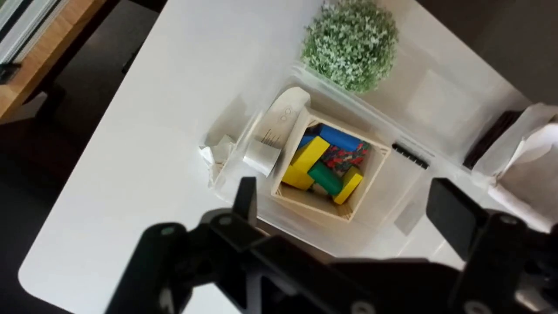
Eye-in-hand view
camera to the spot at pixel (x=195, y=180) distance pls
Reply in plain English.
The camera sees the spot at pixel (x=195, y=180) at a depth of 20.8 inches.
Say how much deeper the spot at pixel (x=313, y=103) sits than the spot at pixel (x=191, y=288). Reply in plain English.
Depth-wise, the spot at pixel (x=313, y=103) exceeds the spot at pixel (x=191, y=288) by 14.8 inches.
Which is at a greater distance from the camera, the spot at pixel (x=345, y=87) or the spot at pixel (x=328, y=146)? Reply in plain English.
Of the two, the spot at pixel (x=345, y=87) and the spot at pixel (x=328, y=146), the farther is the spot at pixel (x=328, y=146).
camera distance: the spot at pixel (x=13, y=106) less than the spot at pixel (x=532, y=277)? Write 1 for yes and 0 for no.
0
